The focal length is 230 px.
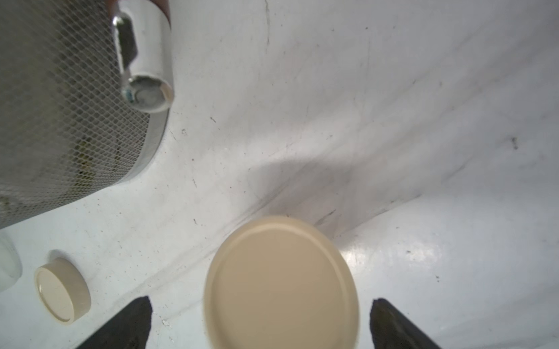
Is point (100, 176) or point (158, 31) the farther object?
point (100, 176)

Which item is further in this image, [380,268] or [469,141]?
[380,268]

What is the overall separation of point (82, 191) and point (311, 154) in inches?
6.27

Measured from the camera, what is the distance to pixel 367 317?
15.7 centimetres

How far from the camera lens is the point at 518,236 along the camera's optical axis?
12.3 centimetres

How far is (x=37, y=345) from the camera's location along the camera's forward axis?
37.0 centimetres

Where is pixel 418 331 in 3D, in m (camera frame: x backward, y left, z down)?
(-0.076, -0.045, 0.048)

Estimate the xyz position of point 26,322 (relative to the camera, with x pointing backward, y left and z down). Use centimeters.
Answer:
(-36.4, 46.6, 25.5)

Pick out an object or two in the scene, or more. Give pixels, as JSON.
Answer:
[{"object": "beige lid", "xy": [280, 295]}]

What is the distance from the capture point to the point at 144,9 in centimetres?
8.3

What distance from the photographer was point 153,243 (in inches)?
8.22

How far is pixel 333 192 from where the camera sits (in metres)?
0.146

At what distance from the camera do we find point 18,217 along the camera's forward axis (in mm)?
125

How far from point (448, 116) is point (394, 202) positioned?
0.048 metres

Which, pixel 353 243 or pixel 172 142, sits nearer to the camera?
pixel 353 243

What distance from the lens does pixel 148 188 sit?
0.196 m

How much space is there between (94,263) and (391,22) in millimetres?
352

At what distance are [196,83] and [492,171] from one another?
17.9 centimetres
